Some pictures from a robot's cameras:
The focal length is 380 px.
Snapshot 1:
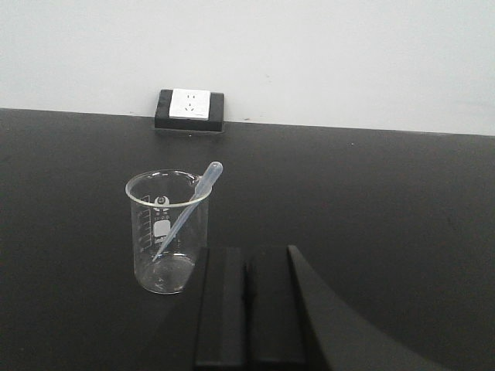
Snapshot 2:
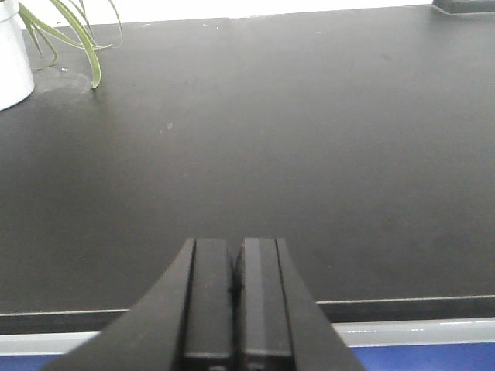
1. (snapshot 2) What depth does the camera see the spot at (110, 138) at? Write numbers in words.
Forty-four centimetres.
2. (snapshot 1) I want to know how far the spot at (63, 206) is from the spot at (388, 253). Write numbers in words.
Forty-one centimetres.
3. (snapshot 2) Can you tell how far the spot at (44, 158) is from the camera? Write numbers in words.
Forty-two centimetres.
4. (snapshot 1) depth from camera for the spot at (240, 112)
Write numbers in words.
Ninety centimetres.
